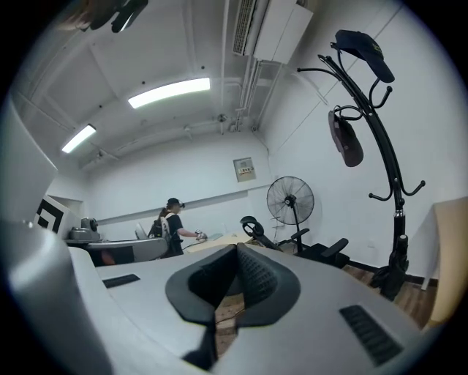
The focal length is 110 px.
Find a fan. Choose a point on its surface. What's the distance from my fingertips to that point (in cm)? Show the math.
Where the fingertips would meet: at (228, 241), depth: about 10.7 cm
Fan: at (289, 197), depth: about 175.1 cm
Forward = object depth - fingertip depth = 175.1 - 10.7 = 164.4 cm
Right of the fingertips: about 91.3 cm
Down from the fingertips: about 9.0 cm
Straight-line distance = sqrt(forward^2 + right^2 + down^2) = sqrt(164.4^2 + 91.3^2 + 9.0^2) = 188.3 cm
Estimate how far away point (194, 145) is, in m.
2.67
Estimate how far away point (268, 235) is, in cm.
247.4
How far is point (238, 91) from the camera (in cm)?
191.1
